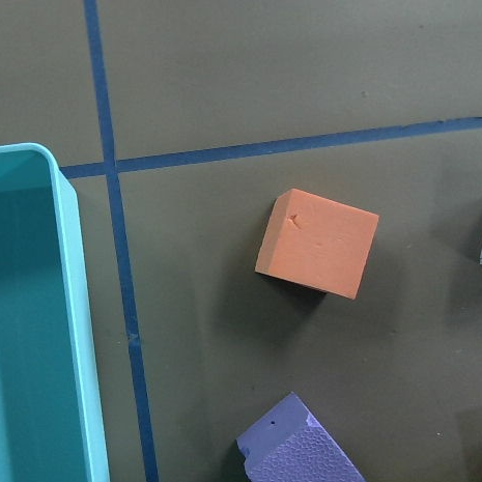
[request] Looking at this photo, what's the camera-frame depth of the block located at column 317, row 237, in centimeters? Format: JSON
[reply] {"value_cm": 32.6}
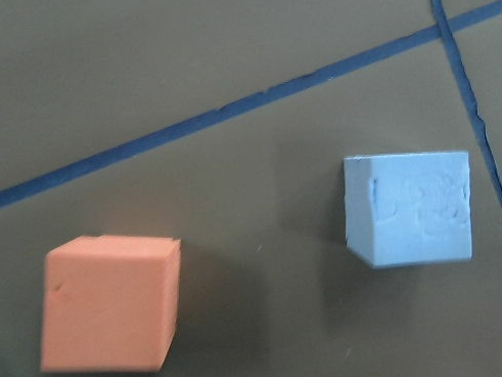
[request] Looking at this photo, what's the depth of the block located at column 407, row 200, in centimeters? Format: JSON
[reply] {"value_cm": 23.7}
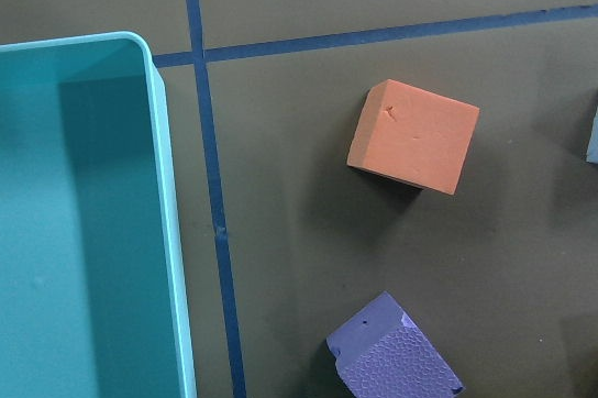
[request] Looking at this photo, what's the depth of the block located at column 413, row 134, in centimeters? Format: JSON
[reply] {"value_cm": 33.4}
